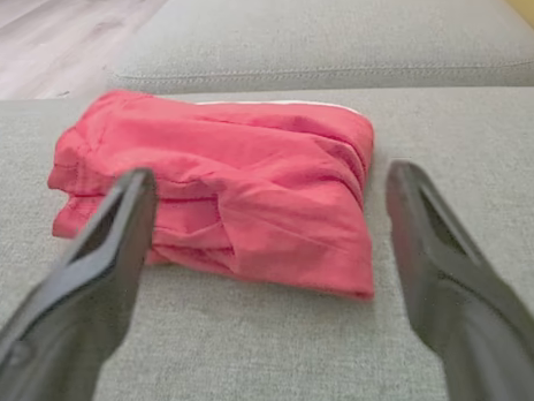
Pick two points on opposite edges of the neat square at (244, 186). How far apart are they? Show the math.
Real span: about 15.2 cm
Opposite edges: (53, 159), (363, 203)
Span in pixels = sqrt((363 - 53)^2 + (203 - 159)^2) = 313 px
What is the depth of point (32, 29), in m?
2.182
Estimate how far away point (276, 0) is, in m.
0.793
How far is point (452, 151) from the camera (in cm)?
36.1
